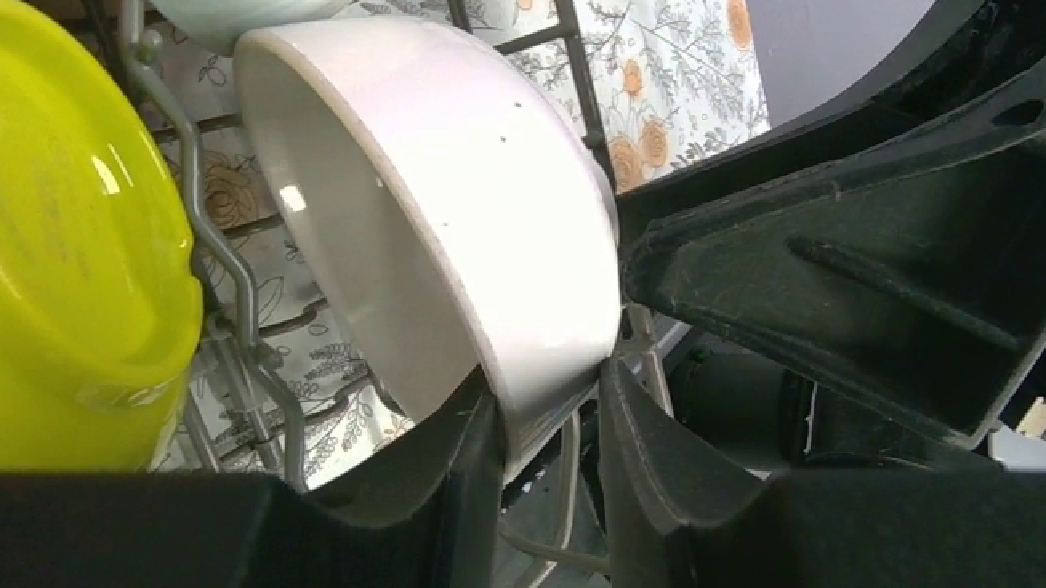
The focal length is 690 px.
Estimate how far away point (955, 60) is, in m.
0.166
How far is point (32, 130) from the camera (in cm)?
9.4
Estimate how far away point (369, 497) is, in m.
0.073
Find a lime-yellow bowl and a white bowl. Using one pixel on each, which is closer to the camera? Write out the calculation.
Lime-yellow bowl: pixel (26, 351), depth ≈ 7.8 cm
White bowl: pixel (436, 181), depth ≈ 11.3 cm
Depths: 7.8 < 11.3
Answer: lime-yellow bowl
